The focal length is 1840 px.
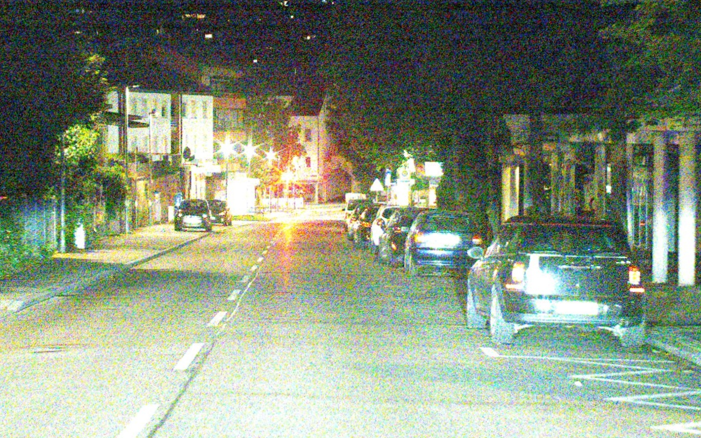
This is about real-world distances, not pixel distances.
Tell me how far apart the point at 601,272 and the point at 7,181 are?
18545 millimetres

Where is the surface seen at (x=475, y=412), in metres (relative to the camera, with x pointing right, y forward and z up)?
(0.93, 13.67, -1.42)

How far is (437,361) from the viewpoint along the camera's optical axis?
18.2m

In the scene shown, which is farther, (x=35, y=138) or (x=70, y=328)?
(x=35, y=138)

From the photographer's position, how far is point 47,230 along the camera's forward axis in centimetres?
4242

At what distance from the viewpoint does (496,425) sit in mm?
12860

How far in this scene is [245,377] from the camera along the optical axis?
16.1m

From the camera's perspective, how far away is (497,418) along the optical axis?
1336 cm

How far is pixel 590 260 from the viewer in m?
20.1

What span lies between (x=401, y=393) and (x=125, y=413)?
2.63 m

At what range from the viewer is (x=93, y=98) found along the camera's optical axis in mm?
38832

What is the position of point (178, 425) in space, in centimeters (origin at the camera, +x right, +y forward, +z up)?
(-116, 1243, -139)

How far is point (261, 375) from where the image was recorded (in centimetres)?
1631

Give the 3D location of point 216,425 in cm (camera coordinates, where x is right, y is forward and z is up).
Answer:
(-91, 1246, -139)

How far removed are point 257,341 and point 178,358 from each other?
2.50 meters

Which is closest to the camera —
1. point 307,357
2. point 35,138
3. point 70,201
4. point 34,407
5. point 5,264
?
point 34,407

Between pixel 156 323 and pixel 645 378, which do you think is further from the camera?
pixel 156 323

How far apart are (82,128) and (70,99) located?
16.5ft

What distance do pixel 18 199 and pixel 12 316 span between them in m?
11.5

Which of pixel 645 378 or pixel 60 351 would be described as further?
pixel 60 351

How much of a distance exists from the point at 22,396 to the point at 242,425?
279cm

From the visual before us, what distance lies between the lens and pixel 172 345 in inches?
778

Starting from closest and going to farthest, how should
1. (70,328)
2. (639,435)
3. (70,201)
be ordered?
(639,435) < (70,328) < (70,201)
